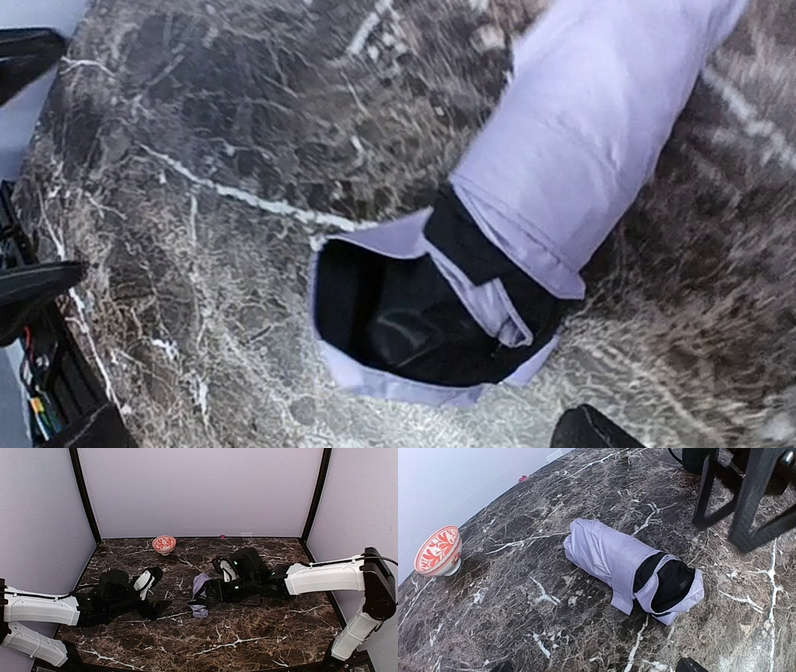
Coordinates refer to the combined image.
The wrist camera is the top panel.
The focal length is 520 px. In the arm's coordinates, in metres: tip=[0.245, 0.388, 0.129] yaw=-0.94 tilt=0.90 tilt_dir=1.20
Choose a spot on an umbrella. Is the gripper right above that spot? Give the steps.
Umbrella: pixel (595, 104)
Where the gripper would land: (446, 405)
Gap right in the picture ~ 0.051 m
Gap up in the picture ~ 0.079 m
Picture right, in the arm's axes = (cos(yaw), sin(yaw)) = (cos(-0.94), sin(-0.94)) = (0.590, -0.808)
Picture up, in the arm's axes = (-sin(yaw), cos(yaw)) = (0.808, 0.590)
Move = gap right * picture right + gap up * picture up = 0.051 * (0.590, -0.808) + 0.079 * (0.808, 0.590) = (0.094, 0.005) m
Target = tip + move = (0.245, 0.388) + (0.094, 0.005) = (0.339, 0.393) m
Distance to move = sqrt(0.094**2 + 0.005**2) = 0.094 m
Lined up (within 0.02 m)? 0.094 >= 0.02, so no
